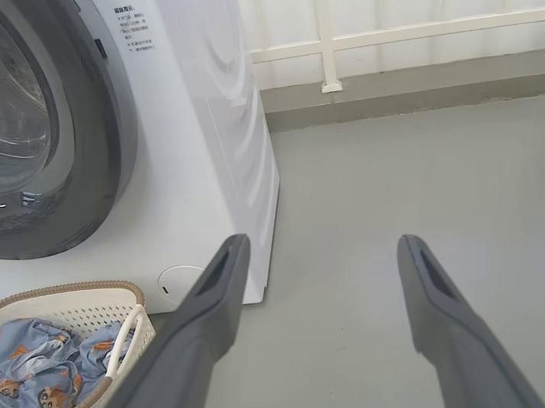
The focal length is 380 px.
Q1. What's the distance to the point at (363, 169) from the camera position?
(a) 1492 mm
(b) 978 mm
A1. (b) 978 mm

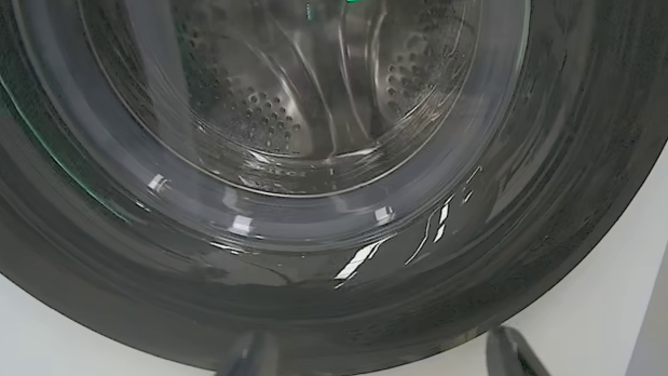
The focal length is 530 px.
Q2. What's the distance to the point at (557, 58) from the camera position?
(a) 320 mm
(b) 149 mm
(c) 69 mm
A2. (a) 320 mm

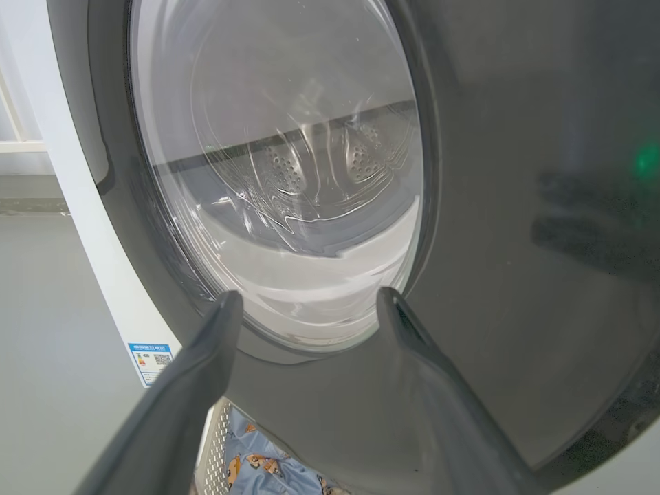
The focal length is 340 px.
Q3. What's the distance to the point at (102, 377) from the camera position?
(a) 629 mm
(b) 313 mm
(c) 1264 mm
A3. (a) 629 mm

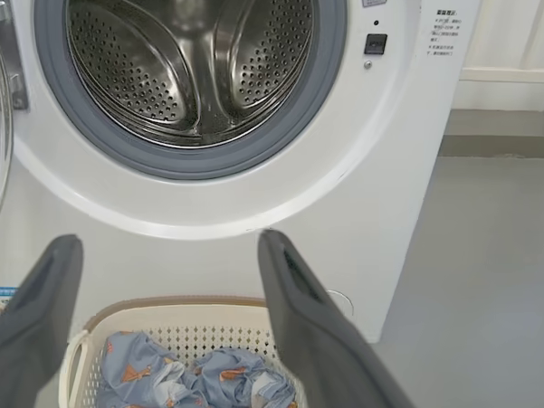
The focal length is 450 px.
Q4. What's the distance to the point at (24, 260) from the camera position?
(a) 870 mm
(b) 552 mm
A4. (b) 552 mm

